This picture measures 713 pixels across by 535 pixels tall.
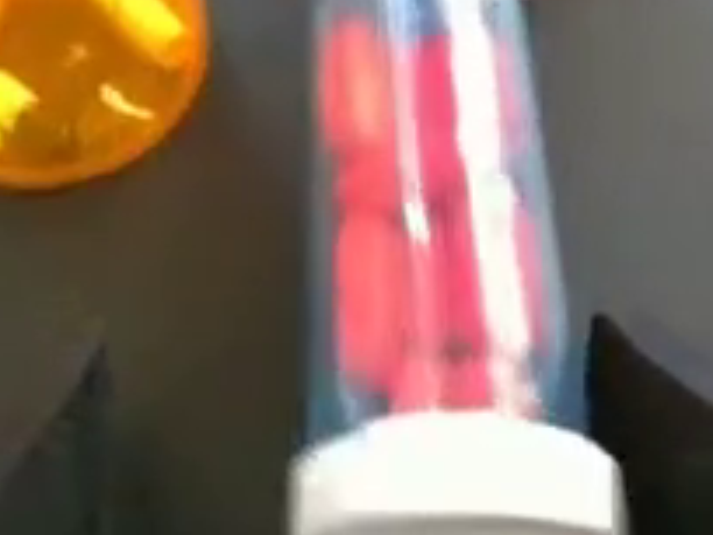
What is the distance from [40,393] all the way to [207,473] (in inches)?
1.24

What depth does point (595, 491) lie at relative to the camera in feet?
0.294

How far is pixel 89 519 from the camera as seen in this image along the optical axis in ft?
0.316

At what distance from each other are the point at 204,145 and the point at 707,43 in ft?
0.196

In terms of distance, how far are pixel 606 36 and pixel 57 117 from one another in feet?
0.212

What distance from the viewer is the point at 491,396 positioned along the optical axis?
0.304 feet

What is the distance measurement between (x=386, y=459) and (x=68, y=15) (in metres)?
0.050

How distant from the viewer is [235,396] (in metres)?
0.118

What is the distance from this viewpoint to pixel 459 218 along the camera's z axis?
3.94 inches

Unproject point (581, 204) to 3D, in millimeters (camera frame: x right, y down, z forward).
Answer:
(24, -7, 126)

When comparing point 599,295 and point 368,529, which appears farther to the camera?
point 599,295

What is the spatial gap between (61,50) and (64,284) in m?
0.030

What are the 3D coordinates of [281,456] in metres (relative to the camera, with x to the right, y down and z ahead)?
(-0.008, 0.019, 0.115)

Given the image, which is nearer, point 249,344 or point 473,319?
point 473,319

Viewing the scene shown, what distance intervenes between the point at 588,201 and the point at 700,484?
45 millimetres

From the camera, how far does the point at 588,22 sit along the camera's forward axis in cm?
13.7

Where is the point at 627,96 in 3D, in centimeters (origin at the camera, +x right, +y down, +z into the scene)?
(3.1, -2.0, 13.2)

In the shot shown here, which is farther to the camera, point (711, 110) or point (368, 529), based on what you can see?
point (711, 110)

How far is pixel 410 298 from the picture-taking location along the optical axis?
9.7cm

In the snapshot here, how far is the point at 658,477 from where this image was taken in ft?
0.311

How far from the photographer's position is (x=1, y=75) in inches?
4.15
